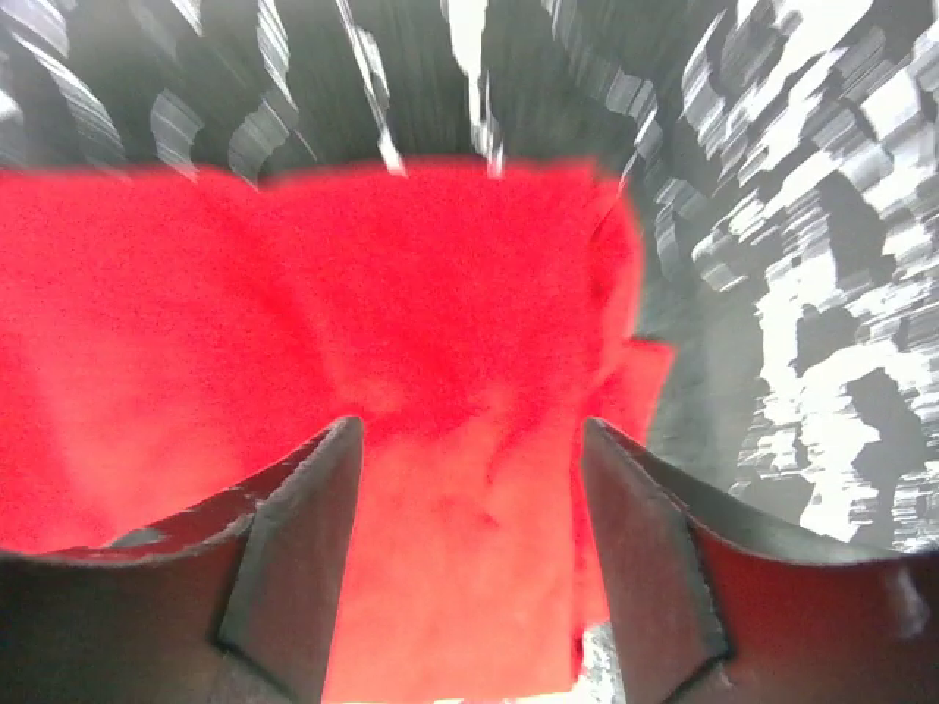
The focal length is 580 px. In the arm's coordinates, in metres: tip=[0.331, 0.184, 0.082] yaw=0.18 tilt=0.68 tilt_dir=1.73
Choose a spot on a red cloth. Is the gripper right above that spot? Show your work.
Red cloth: at (191, 326)
Where the gripper would land: (468, 386)
Error right in the picture ≈ -0.094 m
Error up in the picture ≈ 0.022 m
Picture right, in the arm's axes = (cos(yaw), sin(yaw)) = (cos(0.18), sin(0.18)) = (0.984, 0.179)
Picture up, in the arm's axes = (-sin(yaw), cos(yaw)) = (-0.179, 0.984)
Move = error right × picture right + error up × picture up = -0.094 × (0.984, 0.179) + 0.022 × (-0.179, 0.984) = (-0.096, 0.005) m
New position = tip + move = (0.331, 0.184) + (-0.096, 0.005) = (0.235, 0.189) m
Length of the move = √((-0.096)² + 0.005²) = 0.096 m
Lined up (within 0.02 m)? 0.096 ≥ 0.02, so no
